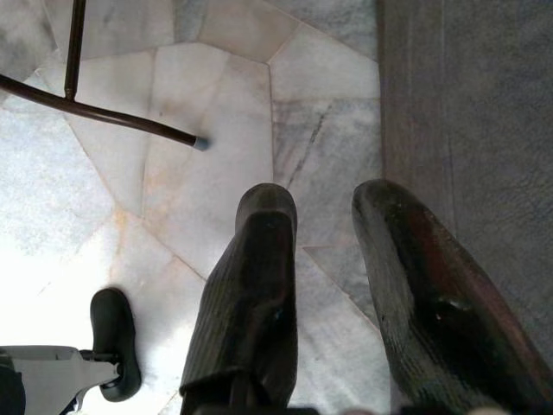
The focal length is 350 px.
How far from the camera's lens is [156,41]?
709 millimetres

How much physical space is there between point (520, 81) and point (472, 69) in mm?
37

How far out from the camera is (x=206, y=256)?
0.65 meters

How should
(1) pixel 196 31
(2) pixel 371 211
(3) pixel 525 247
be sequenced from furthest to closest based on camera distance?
(1) pixel 196 31 > (3) pixel 525 247 > (2) pixel 371 211

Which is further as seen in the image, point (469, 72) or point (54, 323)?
point (54, 323)

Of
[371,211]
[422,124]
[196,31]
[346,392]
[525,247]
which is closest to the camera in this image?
[371,211]

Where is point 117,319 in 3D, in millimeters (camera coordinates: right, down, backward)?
(-283, 203, -611)

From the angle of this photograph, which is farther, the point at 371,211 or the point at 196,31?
the point at 196,31

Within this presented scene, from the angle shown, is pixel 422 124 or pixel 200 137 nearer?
pixel 422 124

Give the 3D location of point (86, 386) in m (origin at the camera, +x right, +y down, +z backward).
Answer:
(-0.273, 0.258, -0.493)

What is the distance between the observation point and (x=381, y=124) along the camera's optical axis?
678 mm

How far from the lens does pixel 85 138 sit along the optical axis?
2.234ft

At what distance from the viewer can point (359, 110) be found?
0.69m

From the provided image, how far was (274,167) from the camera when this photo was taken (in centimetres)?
67.2

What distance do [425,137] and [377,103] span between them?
390mm

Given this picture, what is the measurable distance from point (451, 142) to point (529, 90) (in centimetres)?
6.3

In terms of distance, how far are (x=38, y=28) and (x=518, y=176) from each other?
87.8 cm

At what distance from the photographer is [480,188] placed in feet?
0.90

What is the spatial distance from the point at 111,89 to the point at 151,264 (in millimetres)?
358

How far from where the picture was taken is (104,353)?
0.59 meters

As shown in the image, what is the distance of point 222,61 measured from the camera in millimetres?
701

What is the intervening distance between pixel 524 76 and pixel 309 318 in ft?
1.64

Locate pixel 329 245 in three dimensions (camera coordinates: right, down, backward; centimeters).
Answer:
(9.4, 7.7, -65.0)
